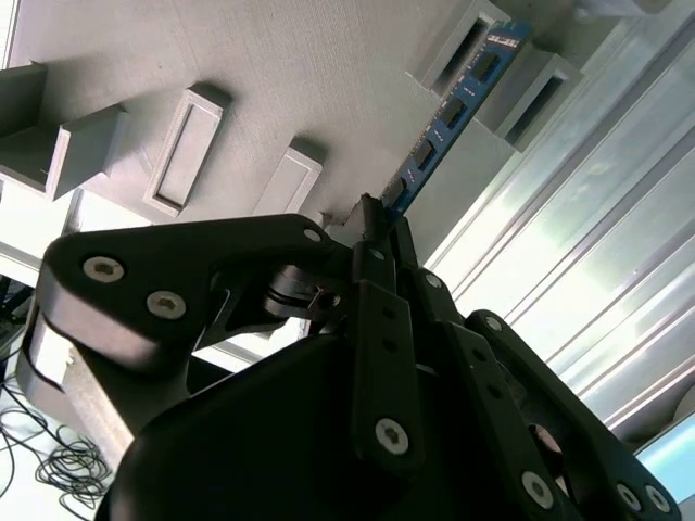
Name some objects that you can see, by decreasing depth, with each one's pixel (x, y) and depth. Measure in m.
black cable bundle: [77, 468]; 1.510 m
gray slotted block: [297, 173]; 0.191 m
gray open box: [51, 161]; 0.180 m
gray slotted block: [198, 117]; 0.179 m
gray slotted block: [536, 84]; 0.159 m
gray slotted block: [444, 49]; 0.155 m

